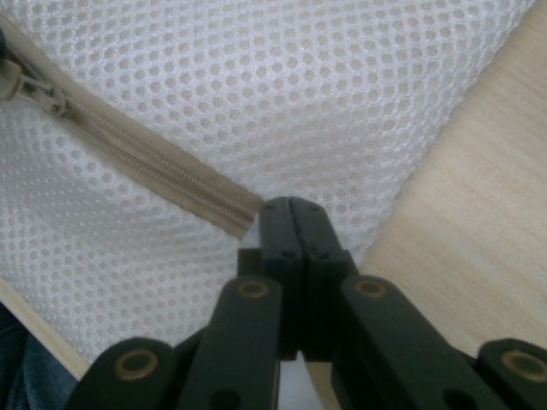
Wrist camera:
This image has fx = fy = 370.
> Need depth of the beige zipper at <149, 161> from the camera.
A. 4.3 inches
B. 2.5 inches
A. 4.3 inches
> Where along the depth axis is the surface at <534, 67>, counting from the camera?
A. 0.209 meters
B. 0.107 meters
B. 0.107 meters
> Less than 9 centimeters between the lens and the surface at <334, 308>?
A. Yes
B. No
A. Yes
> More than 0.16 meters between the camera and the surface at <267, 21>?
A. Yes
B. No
B. No
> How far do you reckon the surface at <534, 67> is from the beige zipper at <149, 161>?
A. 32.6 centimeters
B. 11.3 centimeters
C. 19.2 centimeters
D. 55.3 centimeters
B. 11.3 centimeters
